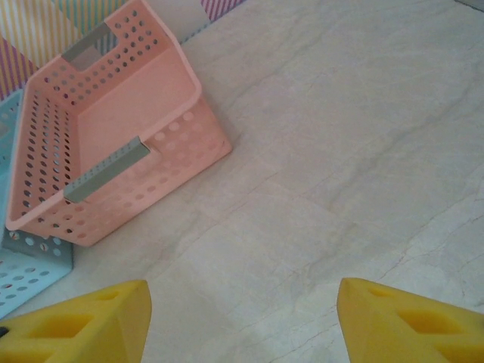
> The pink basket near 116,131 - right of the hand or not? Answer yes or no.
No
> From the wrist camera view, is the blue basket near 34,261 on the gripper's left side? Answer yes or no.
Yes
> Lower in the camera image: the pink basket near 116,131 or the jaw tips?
The jaw tips
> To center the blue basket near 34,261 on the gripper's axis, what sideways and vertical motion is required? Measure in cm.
Left: 19.3cm / down: 11.6cm
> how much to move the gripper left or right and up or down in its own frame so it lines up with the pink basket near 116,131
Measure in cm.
Left: 17.1cm / down: 4.5cm
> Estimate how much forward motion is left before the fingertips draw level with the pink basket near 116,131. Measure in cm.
32.9cm
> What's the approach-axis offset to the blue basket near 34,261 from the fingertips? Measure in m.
0.146m
